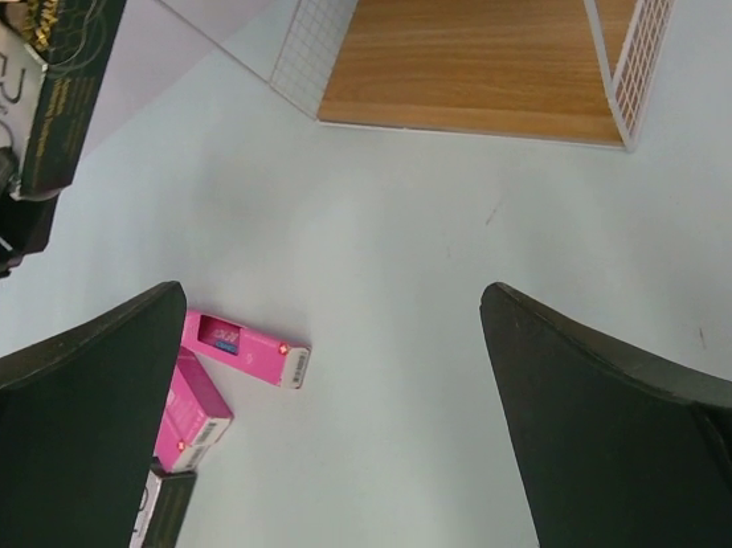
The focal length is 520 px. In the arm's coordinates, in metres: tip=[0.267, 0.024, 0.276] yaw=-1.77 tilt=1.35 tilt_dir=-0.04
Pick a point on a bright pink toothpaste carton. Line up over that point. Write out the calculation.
Bright pink toothpaste carton: at (266, 356)
Where the gripper would land: (563, 382)
Offset right in the image ≈ -0.233 m
Offset up in the image ≈ 0.038 m
Image right, in the arm's axes = (cos(yaw), sin(yaw)) = (cos(-1.77), sin(-1.77)) = (-0.198, -0.980)
Image up, in the arm's axes = (-sin(yaw), cos(yaw)) = (0.980, -0.198)
Move = offset right × image right + offset up × image up = -0.233 × (-0.198, -0.980) + 0.038 × (0.980, -0.198) = (0.083, 0.221) m
Target = tip + move = (0.267, 0.024) + (0.083, 0.221) = (0.350, 0.245) m
Distance to move = √(0.083² + 0.221²) = 0.236 m
Lined up to begin with (within 0.02 m)? 0.236 ≥ 0.02, so no
